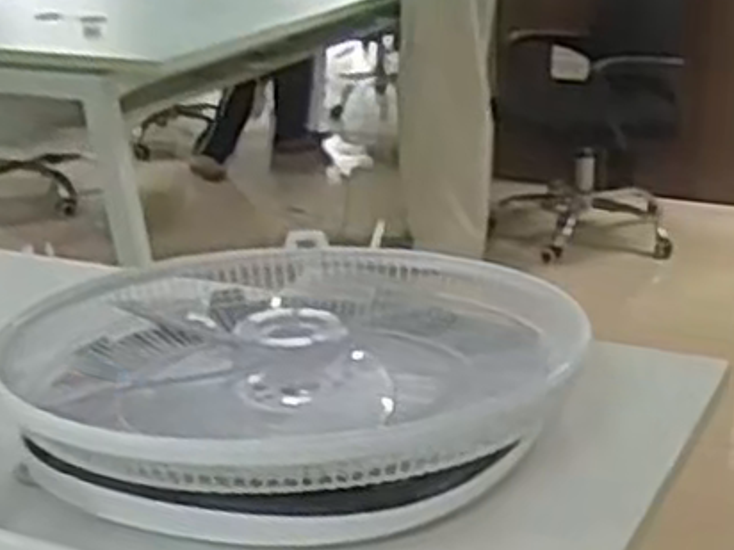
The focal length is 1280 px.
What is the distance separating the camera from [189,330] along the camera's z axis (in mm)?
1222

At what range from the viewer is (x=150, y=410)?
39.95 inches

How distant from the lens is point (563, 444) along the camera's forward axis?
1.03 metres

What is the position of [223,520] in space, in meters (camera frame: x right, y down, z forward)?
(-0.105, 0.185, 0.960)

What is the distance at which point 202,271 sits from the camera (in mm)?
1262

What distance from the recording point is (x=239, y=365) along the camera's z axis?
1.02 meters

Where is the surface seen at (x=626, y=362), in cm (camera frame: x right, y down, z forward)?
(22.3, 7.6, 108.3)

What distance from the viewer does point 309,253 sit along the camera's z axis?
124.1 centimetres

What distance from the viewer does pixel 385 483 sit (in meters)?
0.88

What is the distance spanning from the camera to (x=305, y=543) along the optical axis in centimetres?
95.3

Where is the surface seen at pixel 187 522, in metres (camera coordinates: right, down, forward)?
(-0.132, 0.187, 0.964)

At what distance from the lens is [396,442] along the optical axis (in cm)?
86.9
